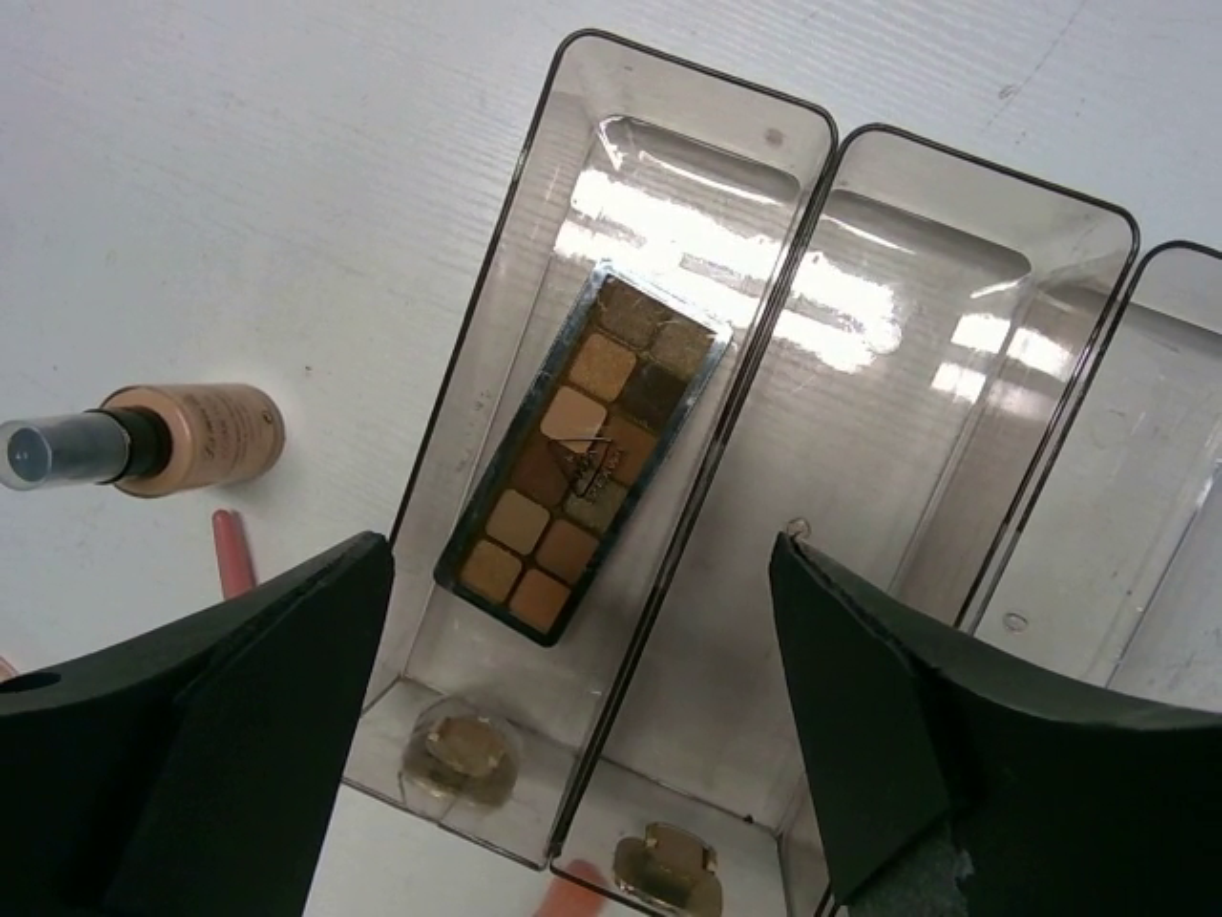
What is the longest measurement of the brown-gold palette?
a) 129 millimetres
b) 60 millimetres
c) 281 millimetres
a
Tell me the width of the brown-gold palette in the real world.
a) 23 millimetres
b) 51 millimetres
c) 11 millimetres
b
Q: distance between the brown-gold palette located at column 634, row 354 and the tan bottle located at column 159, row 440?
a) 153 millimetres
b) 215 millimetres
a
